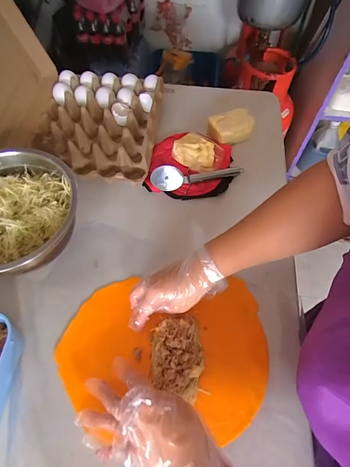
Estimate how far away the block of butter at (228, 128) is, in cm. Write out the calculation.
Edge pixels: (207, 126), (254, 126)
Actual span ≈ 9.8 cm
Span in the image = 254 - 207 = 47 px
Focal length ≈ 290 px
Depth = focal length * actual span / span in the image = 290 * 9.8 / 47 = 60.5 cm
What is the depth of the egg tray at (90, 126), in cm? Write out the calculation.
Edge pixels: (34, 133), (156, 133)
Actual span ≈ 25.3 cm
Span in the image = 156 - 34 = 122 px
Depth = focal length * actual span / span in the image = 290 * 25.3 / 122 = 60.1 cm
